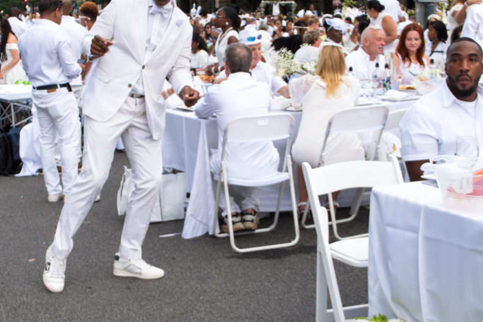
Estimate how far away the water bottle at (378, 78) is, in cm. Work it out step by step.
Opposite edges: (379, 62), (377, 94)
Actual span ≈ 36.1 cm
Span in the image = √((379 - 377)² + (94 - 62)²) = 32 px
Focal length ≈ 700 px
Depth = focal length × actual span / span in the image = 700 × 36.1 / 32 = 789.7 cm
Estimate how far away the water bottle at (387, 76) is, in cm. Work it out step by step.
Opposite edges: (386, 62), (387, 90)
Actual span ≈ 30.9 cm
Span in the image = √((387 - 386)² + (90 - 62)²) = 28 px
Depth = focal length × actual span / span in the image = 700 × 30.9 / 28 = 772.5 cm
